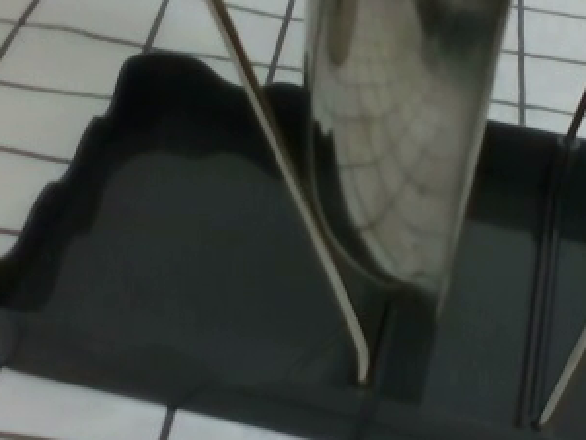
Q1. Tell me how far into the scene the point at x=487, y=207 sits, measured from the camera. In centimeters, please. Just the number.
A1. 40.5

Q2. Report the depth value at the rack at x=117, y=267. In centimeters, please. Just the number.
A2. 36.5

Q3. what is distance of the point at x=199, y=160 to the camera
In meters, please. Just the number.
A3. 0.411

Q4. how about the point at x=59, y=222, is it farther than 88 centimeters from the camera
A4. No

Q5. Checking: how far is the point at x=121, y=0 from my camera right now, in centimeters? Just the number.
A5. 49.0

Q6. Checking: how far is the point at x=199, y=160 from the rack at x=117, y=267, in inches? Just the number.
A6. 2.4

